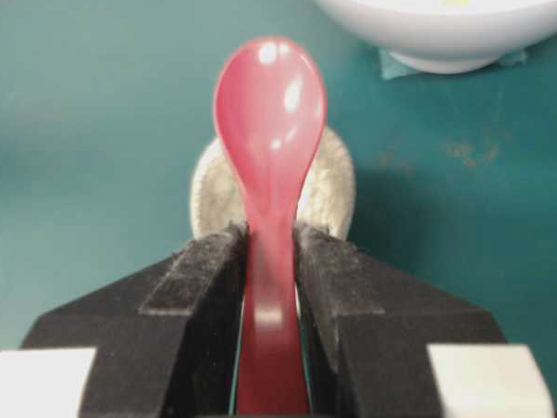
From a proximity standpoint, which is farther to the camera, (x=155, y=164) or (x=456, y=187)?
(x=155, y=164)

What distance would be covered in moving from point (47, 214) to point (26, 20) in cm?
15.0

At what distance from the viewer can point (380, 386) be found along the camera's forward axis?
0.242 feet

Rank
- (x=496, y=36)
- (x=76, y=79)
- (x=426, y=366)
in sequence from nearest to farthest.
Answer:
(x=426, y=366), (x=496, y=36), (x=76, y=79)

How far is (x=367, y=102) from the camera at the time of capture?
0.281 m

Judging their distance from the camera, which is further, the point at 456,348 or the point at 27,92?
the point at 27,92

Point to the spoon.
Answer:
[269,145]

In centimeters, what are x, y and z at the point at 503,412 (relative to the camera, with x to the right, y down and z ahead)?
(2.6, 2.4, 7.0)

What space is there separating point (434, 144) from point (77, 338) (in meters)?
0.208

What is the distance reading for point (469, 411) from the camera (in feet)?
0.229

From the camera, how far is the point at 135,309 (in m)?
0.092

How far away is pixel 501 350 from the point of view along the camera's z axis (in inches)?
3.10

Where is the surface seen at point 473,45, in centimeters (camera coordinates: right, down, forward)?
(7.2, -6.1, 22.4)

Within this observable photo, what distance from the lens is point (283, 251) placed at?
16.2 centimetres

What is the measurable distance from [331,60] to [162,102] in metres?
0.087

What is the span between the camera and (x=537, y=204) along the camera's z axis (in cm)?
23.8

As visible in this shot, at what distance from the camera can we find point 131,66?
12.68 inches
